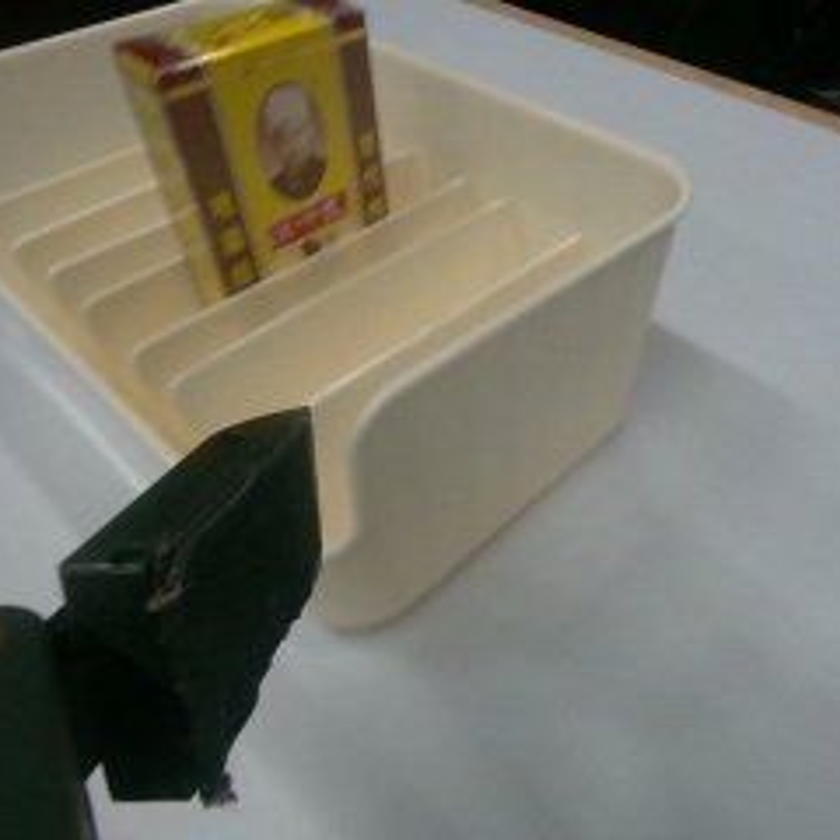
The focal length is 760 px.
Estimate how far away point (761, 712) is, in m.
0.200
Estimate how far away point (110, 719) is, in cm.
6.4
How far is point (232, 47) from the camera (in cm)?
18.1
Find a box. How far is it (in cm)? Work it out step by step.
Position in the image: (246, 82)
Edges: (159, 174), (374, 99)
Size in the image = √((374 - 159)² + (174 - 99)²) = 228 px
True size ≈ 6.1 cm
Depth = focal length × true size / size in the image = 760 × 6.1 / 228 = 20.3 cm
